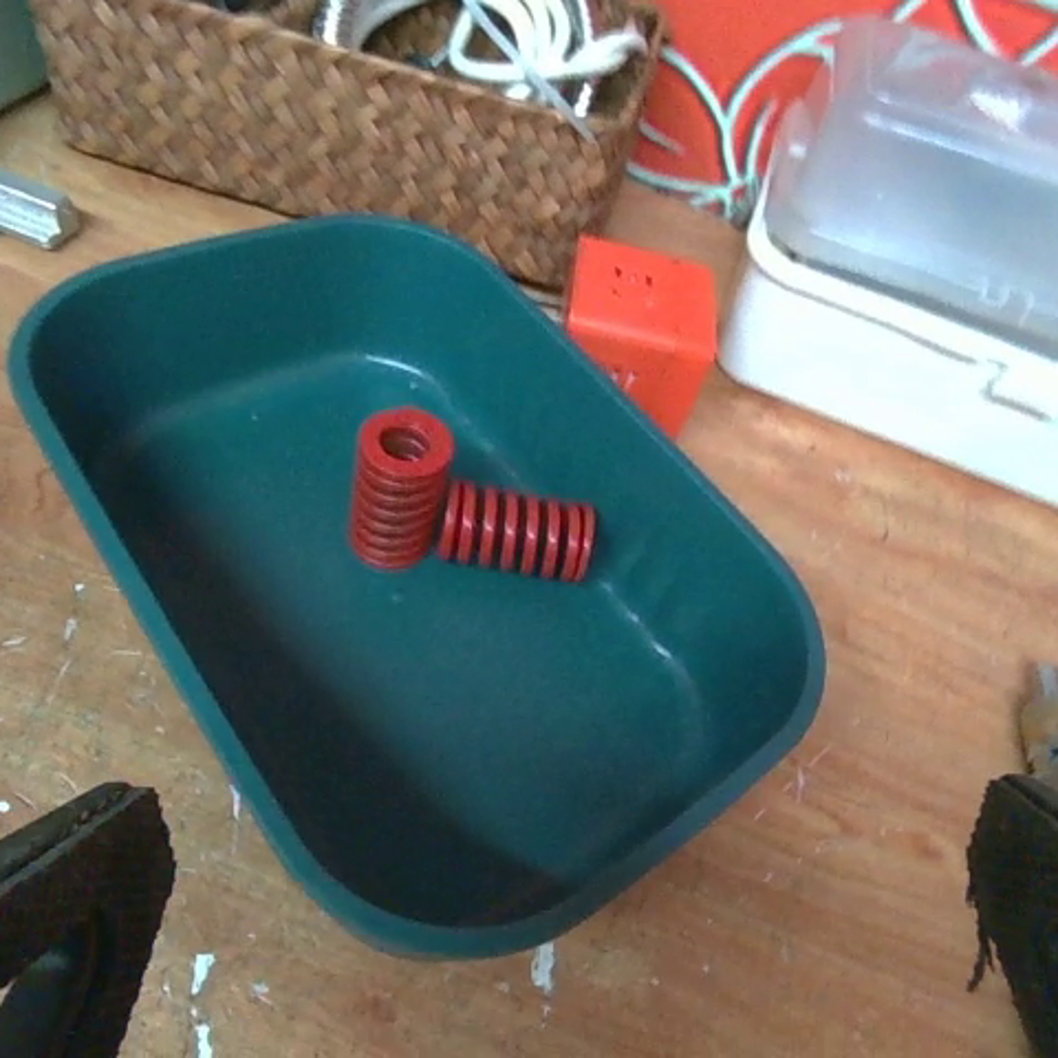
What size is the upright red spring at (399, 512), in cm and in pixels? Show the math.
Actual size ~ 5.8 cm
Edges: (394, 570), (409, 408)
Size in pixels = sqrt((409 - 394)**2 + (570 - 408)**2) = 163 px
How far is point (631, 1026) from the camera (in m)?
0.23
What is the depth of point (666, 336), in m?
0.33
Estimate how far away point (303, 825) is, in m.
0.24
